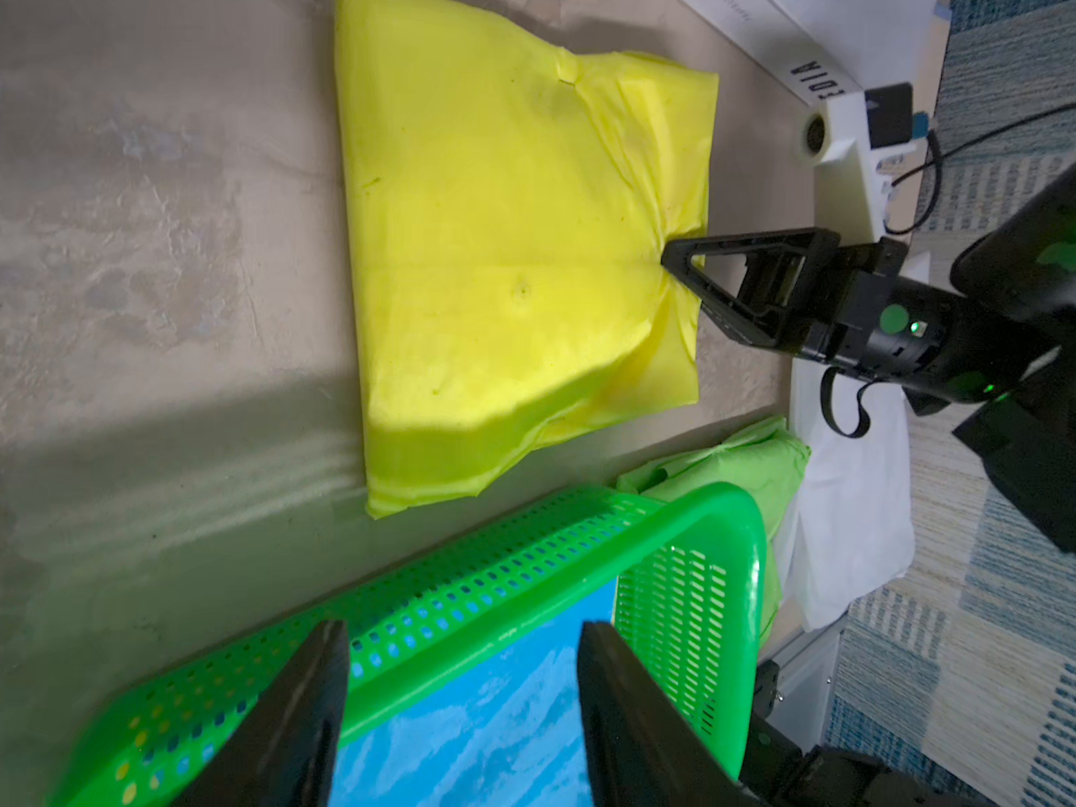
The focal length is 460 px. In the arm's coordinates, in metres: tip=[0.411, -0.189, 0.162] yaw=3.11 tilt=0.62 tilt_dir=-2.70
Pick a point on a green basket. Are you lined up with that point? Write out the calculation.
Green basket: at (449, 607)
Going straight down, the gripper lands at: (310, 447)
Error right in the image ≈ 0.037 m
Error up in the image ≈ -0.053 m
Image right, in the arm's axes = (cos(yaw), sin(yaw)) = (cos(3.11), sin(3.11)) = (-1.000, 0.032)
Image up, in the arm's axes = (-sin(yaw), cos(yaw)) = (-0.032, -1.000)
Move = error right × image right + error up × image up = 0.037 × (-1.000, 0.032) + (-0.053) × (-0.032, -1.000) = (-0.035, 0.054) m
New position = tip + move = (0.411, -0.189) + (-0.035, 0.054) = (0.376, -0.135) m
Length of the move = √((-0.035)² + 0.054²) = 0.064 m
Lined up (within 0.02 m)? 0.064 ≥ 0.02, so no
